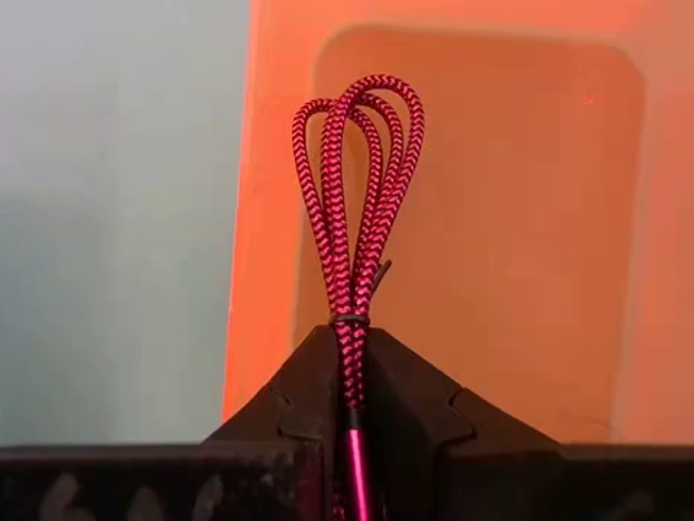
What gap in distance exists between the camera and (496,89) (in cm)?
17.4

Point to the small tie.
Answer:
(350, 317)

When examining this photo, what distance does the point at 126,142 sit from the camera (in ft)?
0.540

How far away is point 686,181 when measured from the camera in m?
0.179

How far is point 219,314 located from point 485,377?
3.86 inches

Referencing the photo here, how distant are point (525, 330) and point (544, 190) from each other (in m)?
0.051

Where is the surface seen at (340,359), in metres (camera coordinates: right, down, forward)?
(-0.001, 0.019, 0.089)

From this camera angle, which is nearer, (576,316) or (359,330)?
(359,330)

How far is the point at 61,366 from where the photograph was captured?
162mm

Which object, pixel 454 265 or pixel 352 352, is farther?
pixel 454 265

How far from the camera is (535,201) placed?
0.174 metres

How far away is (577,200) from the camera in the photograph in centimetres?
17.5

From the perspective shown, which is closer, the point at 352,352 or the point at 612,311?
the point at 352,352

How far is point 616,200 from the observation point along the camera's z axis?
0.176 metres

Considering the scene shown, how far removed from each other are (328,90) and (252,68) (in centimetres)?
2.9

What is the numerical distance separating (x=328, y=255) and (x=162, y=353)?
93mm

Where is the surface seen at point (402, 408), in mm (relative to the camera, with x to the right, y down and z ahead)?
(8, 22, 71)

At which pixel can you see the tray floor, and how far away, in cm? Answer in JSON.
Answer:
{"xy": [521, 217], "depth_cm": 17.3}

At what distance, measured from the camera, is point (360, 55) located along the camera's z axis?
6.69 inches

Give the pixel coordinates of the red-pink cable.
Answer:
[357,159]
